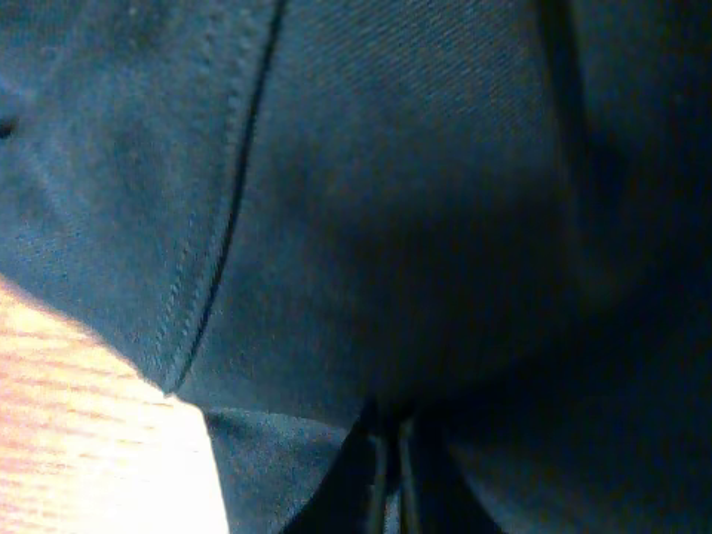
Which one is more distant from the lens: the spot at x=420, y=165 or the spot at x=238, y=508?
The spot at x=238, y=508 is the farther one.
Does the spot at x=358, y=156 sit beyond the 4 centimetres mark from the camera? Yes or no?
yes
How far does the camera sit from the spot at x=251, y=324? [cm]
That's 10.6 centimetres.
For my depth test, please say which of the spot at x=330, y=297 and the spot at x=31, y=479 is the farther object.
That's the spot at x=31, y=479.
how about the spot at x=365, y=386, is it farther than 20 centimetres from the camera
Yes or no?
no
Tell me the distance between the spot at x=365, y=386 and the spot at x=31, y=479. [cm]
I'd say 9.4 centimetres.
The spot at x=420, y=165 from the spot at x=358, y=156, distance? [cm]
Around 1.3 centimetres, point to point.
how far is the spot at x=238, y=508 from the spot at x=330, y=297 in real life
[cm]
The distance is about 5.5 centimetres.
